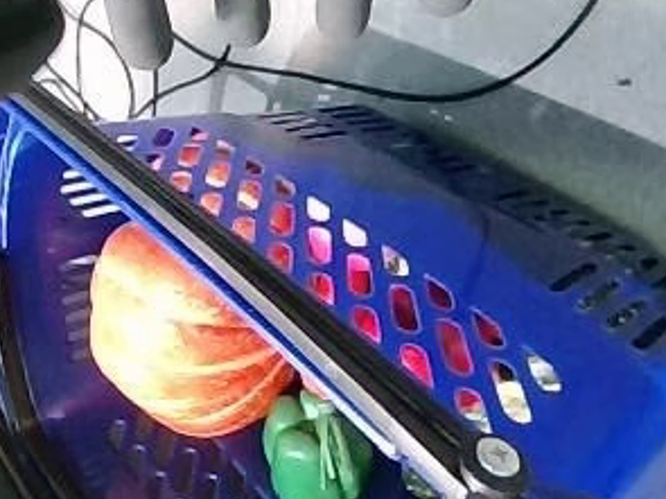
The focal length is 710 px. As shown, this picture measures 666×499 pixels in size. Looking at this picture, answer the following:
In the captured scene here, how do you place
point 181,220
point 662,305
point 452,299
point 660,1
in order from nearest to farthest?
point 181,220 < point 452,299 < point 662,305 < point 660,1

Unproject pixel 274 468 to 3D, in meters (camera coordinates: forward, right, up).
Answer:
(0.488, -0.040, -0.146)

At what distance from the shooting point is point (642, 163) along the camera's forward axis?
502 millimetres

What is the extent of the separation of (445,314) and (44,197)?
0.309 metres

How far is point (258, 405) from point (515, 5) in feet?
1.108

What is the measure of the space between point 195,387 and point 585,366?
0.232 metres

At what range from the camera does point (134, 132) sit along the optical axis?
1.337 feet

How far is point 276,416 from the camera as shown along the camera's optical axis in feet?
1.609

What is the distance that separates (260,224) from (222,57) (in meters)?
0.457

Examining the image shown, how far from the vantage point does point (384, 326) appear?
11.53 inches

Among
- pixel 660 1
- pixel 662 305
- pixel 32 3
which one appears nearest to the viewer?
pixel 32 3

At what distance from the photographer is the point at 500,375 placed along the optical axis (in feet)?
0.940

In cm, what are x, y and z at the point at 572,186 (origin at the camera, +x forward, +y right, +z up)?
(53.6, 17.4, 4.6)

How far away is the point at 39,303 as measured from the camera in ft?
1.722

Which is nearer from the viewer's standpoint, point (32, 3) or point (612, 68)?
point (32, 3)

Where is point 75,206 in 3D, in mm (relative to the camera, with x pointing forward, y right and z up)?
(504, -186, 30)

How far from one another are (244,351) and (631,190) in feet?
0.946

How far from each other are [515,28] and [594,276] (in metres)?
0.225

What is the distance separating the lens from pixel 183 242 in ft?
0.906

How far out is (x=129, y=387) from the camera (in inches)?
17.67

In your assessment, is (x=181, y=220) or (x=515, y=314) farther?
(x=515, y=314)

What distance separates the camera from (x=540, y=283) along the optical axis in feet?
1.172

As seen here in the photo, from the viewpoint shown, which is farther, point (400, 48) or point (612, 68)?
point (400, 48)
